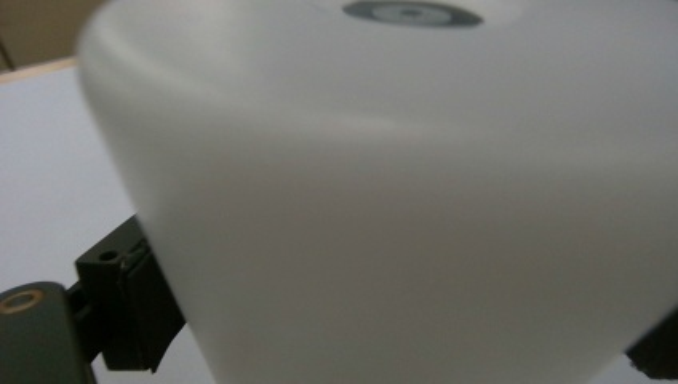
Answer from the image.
Measured from the camera, the spot at pixel (69, 112) is 0.268 m away.
From where the picture was taken, the spot at pixel (66, 87) is about 0.303 m away.
The vector from the spot at pixel (69, 112) to the spot at pixel (66, 87) has a length of 0.056 m.
The spot at pixel (63, 165) lies at roughly 0.219 m from the camera.
The spot at pixel (69, 240) is farther from the camera than the spot at pixel (619, 368) by 0.054 m.
